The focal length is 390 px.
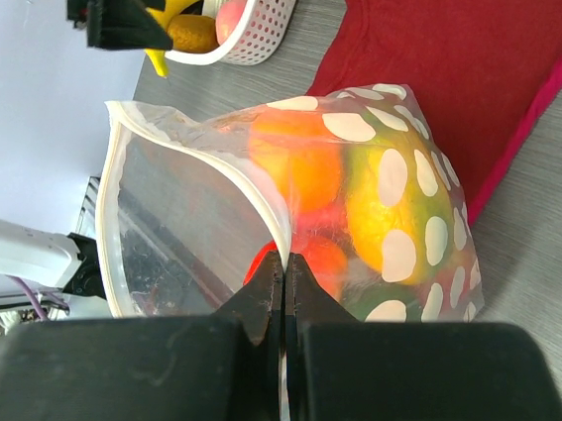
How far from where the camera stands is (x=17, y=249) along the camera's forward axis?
473 millimetres

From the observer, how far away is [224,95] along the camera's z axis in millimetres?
570

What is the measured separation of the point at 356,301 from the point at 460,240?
0.376 ft

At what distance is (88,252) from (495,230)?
0.515m

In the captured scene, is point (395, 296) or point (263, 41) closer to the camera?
point (395, 296)

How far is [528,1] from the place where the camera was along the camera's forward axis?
0.292m

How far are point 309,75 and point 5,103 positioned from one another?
0.554 m

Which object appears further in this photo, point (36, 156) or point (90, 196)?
point (90, 196)

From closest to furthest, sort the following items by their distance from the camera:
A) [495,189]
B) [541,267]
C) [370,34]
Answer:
[541,267] < [495,189] < [370,34]

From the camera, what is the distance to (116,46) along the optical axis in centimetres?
39.6

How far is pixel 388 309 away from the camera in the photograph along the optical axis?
182mm

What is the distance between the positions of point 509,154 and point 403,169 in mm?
163

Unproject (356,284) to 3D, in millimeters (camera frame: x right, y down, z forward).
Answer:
(33, 33, 170)

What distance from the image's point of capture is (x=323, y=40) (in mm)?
457

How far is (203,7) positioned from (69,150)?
0.441 metres

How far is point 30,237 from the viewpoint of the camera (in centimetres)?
49.5

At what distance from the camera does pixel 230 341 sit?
0.040m

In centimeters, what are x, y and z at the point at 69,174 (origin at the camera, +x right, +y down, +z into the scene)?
(-43.5, -7.3, 81.1)

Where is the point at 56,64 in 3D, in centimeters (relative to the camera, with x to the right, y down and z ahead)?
(-39.9, -26.0, 70.1)

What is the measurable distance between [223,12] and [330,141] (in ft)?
1.142

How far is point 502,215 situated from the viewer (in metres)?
0.321

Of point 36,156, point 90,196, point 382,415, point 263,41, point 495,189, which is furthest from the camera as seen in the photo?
point 90,196

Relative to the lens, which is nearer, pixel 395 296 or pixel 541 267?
pixel 395 296
